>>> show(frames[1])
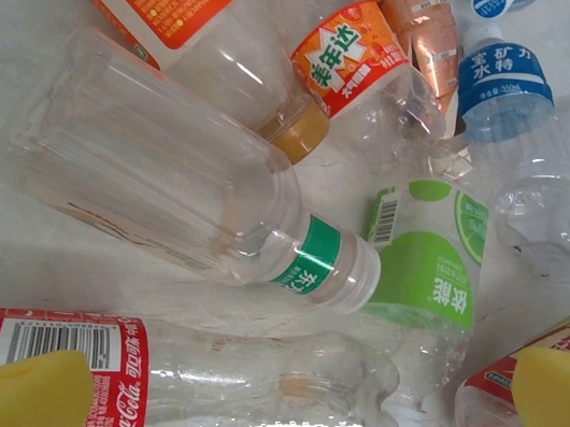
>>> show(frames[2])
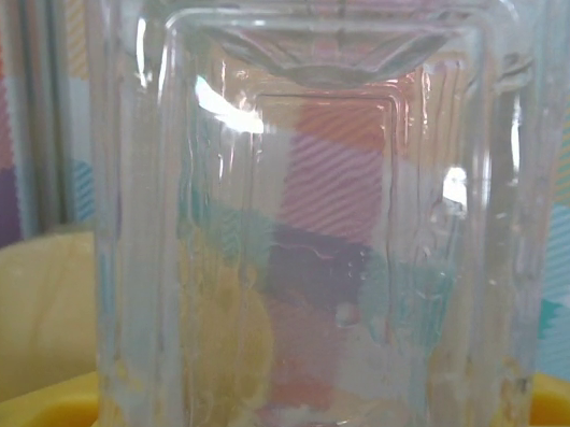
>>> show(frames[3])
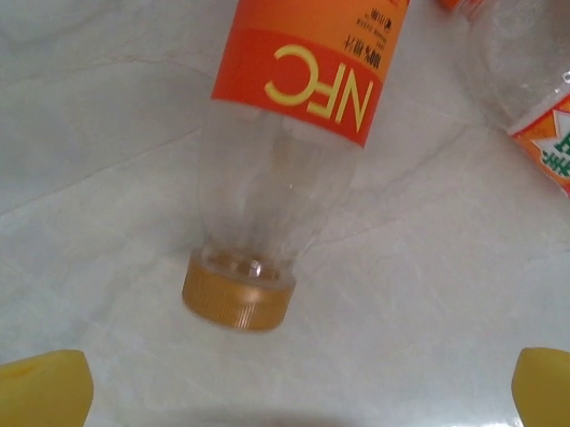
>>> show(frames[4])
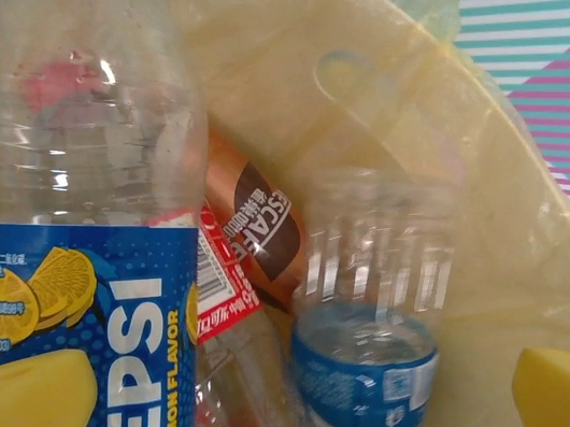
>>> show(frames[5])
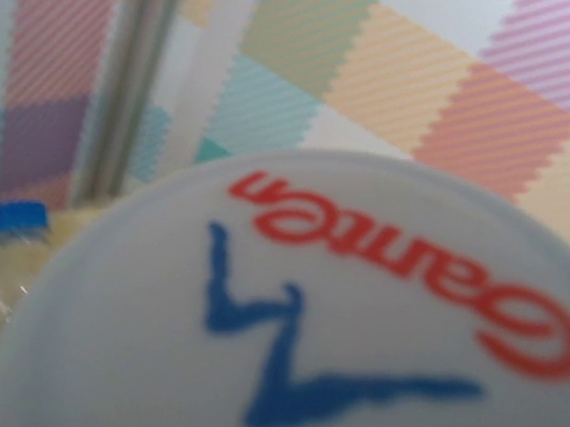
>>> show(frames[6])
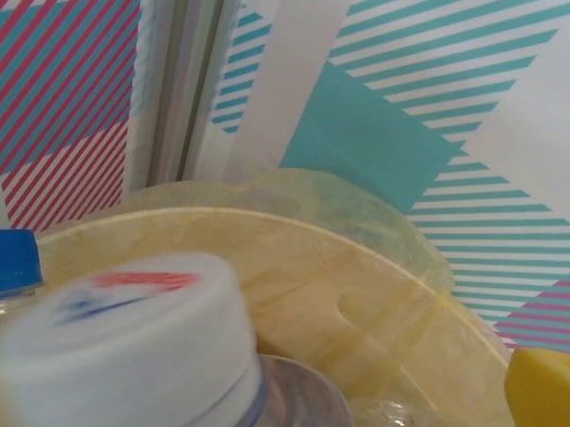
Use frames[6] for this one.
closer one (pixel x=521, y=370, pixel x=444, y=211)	Pixel x=521, y=370.
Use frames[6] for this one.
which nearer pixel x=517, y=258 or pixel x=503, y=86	Pixel x=503, y=86.
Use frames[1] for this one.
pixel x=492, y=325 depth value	31.8 centimeters.
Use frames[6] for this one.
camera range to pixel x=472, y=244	24.3 centimeters.
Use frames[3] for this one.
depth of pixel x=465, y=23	18.7 centimeters.
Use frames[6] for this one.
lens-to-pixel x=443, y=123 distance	21.7 centimeters.
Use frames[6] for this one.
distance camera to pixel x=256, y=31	24.7 centimeters.
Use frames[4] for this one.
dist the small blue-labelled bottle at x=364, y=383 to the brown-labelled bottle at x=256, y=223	8.3 centimeters.
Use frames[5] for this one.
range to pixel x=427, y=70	31.8 centimeters.
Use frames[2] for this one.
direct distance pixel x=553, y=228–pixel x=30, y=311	47.1 centimeters.
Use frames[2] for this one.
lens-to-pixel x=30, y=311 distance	40.0 centimeters.
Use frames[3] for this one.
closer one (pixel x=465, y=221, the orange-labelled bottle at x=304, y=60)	The orange-labelled bottle at x=304, y=60.
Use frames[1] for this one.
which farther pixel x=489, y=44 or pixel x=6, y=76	Pixel x=489, y=44.
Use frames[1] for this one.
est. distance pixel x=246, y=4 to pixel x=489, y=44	21.8 centimeters.
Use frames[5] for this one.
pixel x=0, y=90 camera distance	29.8 centimeters.
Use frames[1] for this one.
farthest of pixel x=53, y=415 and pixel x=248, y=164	Pixel x=248, y=164.
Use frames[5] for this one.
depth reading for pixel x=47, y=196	41.3 centimeters.
